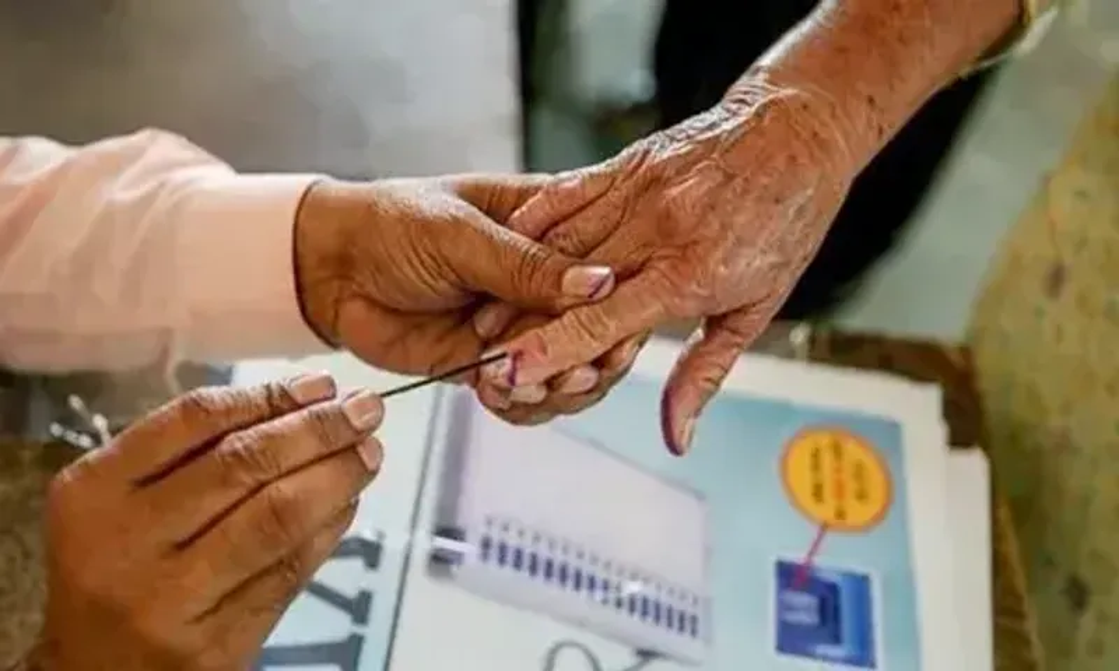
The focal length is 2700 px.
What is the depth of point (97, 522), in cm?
112.2
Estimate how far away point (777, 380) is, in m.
1.384
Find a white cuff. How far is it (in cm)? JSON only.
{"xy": [239, 269], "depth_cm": 132.3}
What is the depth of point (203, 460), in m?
1.126
